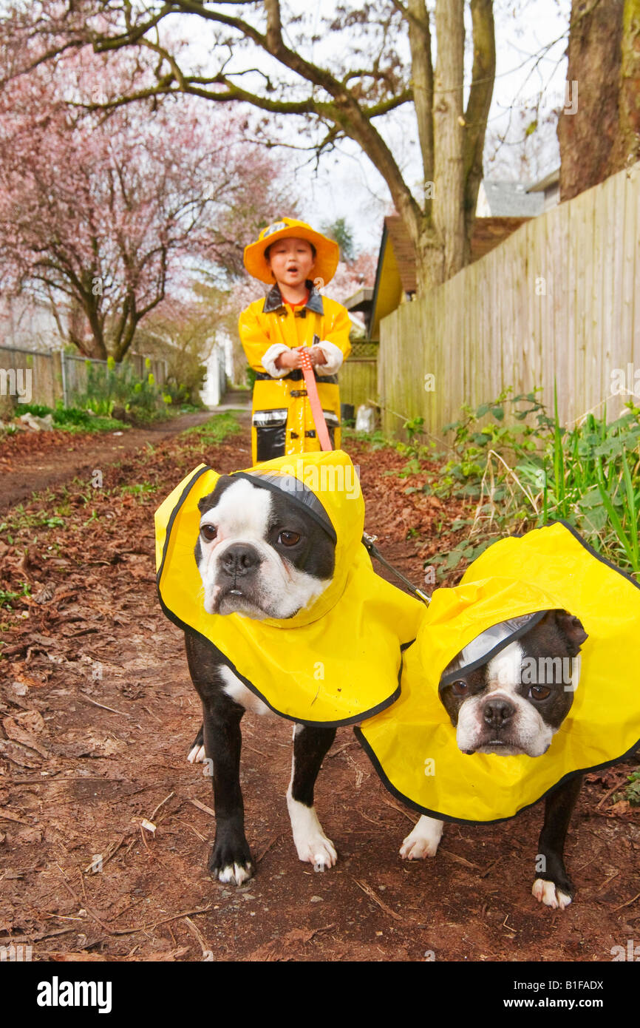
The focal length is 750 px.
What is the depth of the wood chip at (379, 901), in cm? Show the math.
Edge pixels: (353, 877), (397, 920)
True size ≈ 17.5 cm
Size in pixels = √((397 - 353)² + (920 - 877)²) = 62 px
Distance from the camera = focal length × true size / size in pixels = 750 × 17.5 / 62 = 211.7 cm
